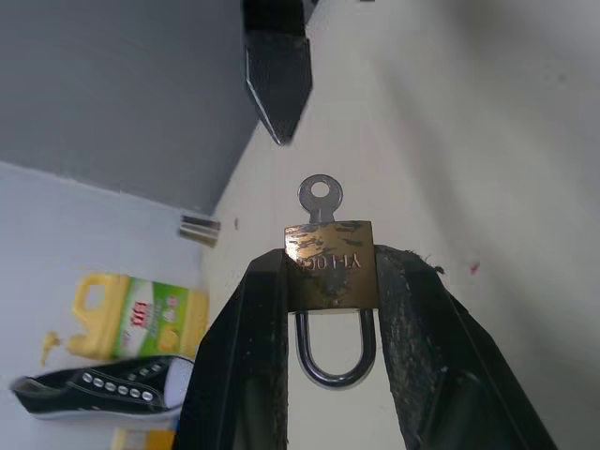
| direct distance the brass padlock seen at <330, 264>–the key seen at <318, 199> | 1in. |
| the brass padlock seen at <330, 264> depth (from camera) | 4in. |
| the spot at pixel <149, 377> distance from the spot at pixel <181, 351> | 3in. |
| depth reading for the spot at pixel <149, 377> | 18in. |
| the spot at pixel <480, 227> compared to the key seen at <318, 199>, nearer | The key seen at <318, 199>. |
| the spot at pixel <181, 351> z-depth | 21in. |
